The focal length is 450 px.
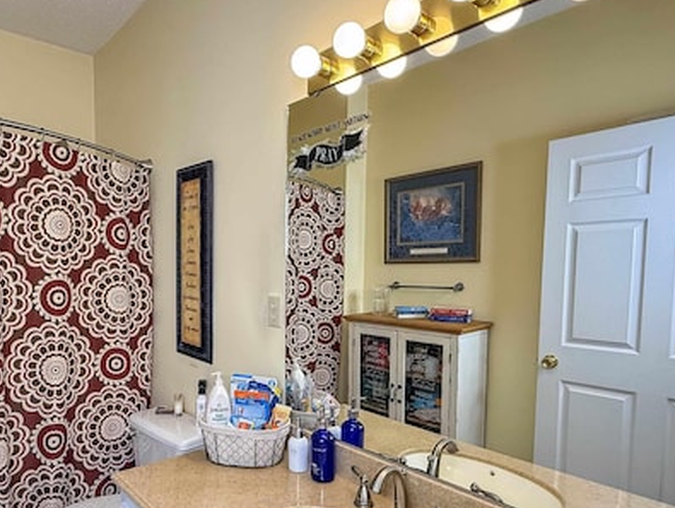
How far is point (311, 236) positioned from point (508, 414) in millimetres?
754

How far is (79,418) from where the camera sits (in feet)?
6.25

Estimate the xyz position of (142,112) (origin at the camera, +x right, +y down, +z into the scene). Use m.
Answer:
(-0.98, -0.70, 2.22)

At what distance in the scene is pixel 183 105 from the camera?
1951 millimetres

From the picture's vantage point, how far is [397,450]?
1215mm

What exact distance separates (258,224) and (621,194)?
41.3 inches

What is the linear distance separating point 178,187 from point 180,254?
0.30 metres

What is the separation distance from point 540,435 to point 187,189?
5.16ft

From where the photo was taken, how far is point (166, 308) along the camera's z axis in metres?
2.10

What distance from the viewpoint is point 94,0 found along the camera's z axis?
211 cm

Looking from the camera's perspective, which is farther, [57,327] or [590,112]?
[57,327]

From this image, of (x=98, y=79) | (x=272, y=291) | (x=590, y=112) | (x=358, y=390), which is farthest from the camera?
(x=98, y=79)

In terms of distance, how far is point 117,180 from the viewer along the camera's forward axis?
2.06 m

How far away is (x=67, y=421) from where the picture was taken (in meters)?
1.87

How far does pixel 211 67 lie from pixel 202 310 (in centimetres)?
97

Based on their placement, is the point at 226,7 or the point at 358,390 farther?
the point at 226,7

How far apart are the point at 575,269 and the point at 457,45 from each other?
1.94 ft

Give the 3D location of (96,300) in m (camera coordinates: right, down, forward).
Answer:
(-1.15, 0.22, 1.99)

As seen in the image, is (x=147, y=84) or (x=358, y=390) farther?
(x=147, y=84)

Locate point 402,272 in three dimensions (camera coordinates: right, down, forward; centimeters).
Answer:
(16, 6, 124)

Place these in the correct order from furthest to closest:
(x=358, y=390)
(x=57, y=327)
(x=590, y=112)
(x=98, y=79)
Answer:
(x=98, y=79) > (x=57, y=327) > (x=358, y=390) > (x=590, y=112)

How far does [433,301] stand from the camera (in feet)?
3.85

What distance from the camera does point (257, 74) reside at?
65.3 inches
